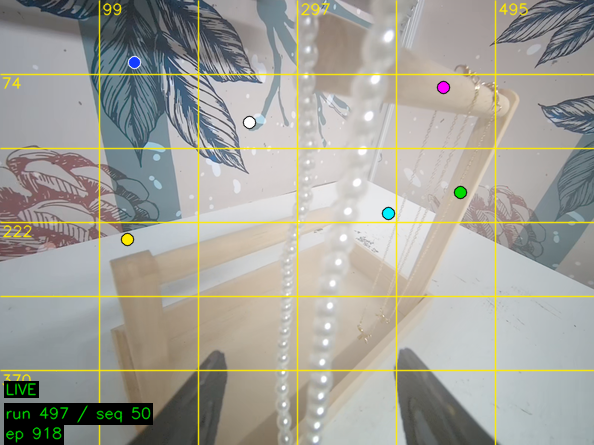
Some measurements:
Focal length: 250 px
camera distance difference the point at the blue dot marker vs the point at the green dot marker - 9.7 cm
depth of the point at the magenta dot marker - 10.5 cm
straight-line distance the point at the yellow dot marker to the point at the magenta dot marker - 40.9 cm
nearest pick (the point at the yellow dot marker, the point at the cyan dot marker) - the point at the yellow dot marker
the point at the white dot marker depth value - 48.5 cm
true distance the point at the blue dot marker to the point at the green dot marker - 42.4 cm
